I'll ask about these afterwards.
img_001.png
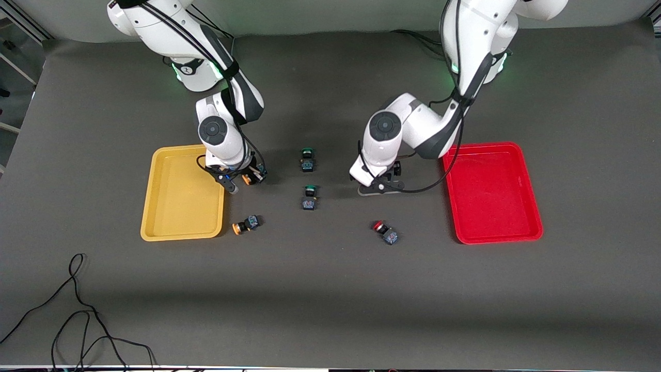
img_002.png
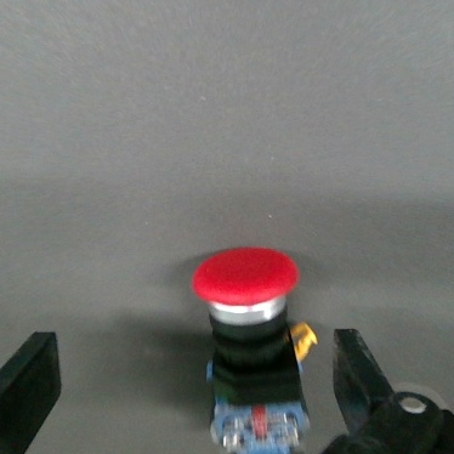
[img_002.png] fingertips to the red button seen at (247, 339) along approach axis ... 7mm
